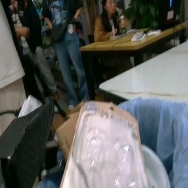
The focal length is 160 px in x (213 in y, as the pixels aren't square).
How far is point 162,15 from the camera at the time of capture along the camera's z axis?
1531 mm

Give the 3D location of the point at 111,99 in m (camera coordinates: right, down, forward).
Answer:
(0.062, 0.014, 0.584)

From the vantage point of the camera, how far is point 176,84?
0.473m

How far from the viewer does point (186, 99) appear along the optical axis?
15.51 inches

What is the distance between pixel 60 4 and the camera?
220.4 cm

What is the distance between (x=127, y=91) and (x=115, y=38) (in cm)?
149.9

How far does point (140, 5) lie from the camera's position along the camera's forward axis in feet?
8.414

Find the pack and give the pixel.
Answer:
[106, 168]

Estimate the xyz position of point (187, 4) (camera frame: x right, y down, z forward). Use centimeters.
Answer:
(141.6, -101.5, 240.4)

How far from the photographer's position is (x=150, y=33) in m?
1.498

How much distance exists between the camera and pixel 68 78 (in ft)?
8.175

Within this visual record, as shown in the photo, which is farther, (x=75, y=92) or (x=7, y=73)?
(x=75, y=92)

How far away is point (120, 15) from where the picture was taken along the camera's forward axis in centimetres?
216.9

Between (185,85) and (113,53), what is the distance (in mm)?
1128

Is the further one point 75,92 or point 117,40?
point 75,92

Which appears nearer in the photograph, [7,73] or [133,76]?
[133,76]

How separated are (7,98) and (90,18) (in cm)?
321.6

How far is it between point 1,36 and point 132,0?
2.338m
